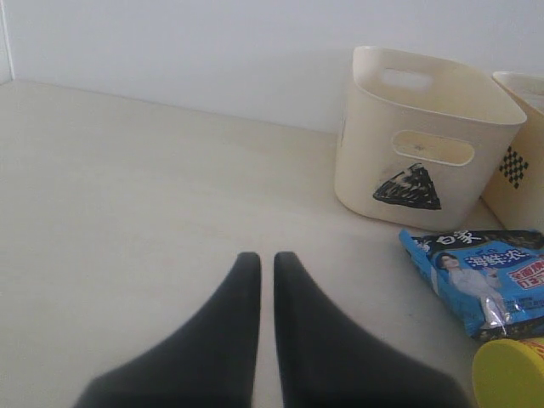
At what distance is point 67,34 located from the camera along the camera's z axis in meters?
0.653

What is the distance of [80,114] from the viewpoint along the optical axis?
61.6cm

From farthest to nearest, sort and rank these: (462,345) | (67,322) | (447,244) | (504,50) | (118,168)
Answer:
(504,50)
(118,168)
(447,244)
(462,345)
(67,322)

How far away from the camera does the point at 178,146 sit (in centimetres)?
57.0

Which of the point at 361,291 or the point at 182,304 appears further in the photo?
the point at 361,291

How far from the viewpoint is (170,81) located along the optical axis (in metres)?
0.665

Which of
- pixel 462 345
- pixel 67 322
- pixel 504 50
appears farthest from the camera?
pixel 504 50

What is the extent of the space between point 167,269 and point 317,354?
12.59 inches

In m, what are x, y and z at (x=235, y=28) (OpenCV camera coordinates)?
(-0.051, -0.226, 0.604)

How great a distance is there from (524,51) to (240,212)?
43.9 centimetres

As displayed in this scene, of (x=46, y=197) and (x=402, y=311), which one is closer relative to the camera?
(x=402, y=311)

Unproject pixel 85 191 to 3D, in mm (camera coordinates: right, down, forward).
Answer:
(-198, 6, 450)

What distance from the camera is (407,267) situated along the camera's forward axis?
41.5 centimetres

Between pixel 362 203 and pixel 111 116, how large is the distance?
0.393 meters

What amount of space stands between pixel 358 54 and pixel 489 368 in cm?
41.5

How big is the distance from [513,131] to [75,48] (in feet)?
2.035

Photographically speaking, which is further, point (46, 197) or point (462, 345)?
point (46, 197)

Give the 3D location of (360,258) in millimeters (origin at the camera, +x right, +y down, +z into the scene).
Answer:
(90, 72, 416)

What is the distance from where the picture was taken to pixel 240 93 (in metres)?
0.655

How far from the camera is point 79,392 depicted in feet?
0.861

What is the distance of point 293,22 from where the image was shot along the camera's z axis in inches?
23.04

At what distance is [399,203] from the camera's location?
17.70 inches

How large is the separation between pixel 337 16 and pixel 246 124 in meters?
0.206
